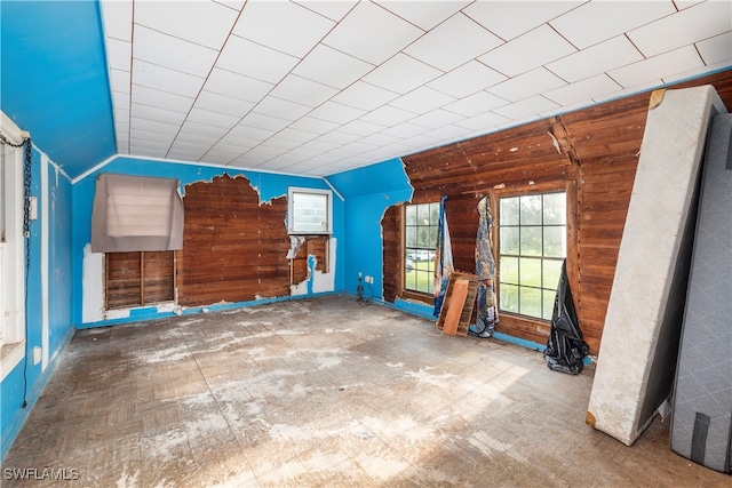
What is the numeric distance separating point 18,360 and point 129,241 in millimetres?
2869

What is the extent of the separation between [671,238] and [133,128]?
16.7 ft

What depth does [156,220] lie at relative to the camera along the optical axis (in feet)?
17.1

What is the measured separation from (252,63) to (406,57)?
1.10 m

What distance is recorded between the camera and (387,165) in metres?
5.54

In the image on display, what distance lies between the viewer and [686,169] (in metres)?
2.07

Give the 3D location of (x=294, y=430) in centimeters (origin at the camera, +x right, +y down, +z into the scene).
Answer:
(-51, 133, 236)

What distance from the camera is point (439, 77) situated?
256cm

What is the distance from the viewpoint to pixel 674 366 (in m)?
2.58

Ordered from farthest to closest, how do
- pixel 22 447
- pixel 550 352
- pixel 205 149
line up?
1. pixel 205 149
2. pixel 550 352
3. pixel 22 447

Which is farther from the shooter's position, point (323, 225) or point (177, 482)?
point (323, 225)

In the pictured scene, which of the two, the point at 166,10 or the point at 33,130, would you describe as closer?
the point at 166,10

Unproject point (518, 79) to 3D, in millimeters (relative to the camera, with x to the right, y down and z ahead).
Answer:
(1189, -1282, 2570)

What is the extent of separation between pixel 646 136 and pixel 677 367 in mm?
1541

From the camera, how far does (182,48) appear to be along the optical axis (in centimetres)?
218

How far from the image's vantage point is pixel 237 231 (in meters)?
6.04

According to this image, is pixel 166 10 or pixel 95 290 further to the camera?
pixel 95 290

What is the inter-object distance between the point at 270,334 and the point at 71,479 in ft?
8.87

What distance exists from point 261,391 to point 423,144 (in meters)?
3.50

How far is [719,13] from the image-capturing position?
178 centimetres

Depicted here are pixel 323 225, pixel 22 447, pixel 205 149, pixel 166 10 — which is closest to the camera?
pixel 166 10

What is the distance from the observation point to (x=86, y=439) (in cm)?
225

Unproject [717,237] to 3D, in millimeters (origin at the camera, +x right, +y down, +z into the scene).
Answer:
(2170, -42, 2037)
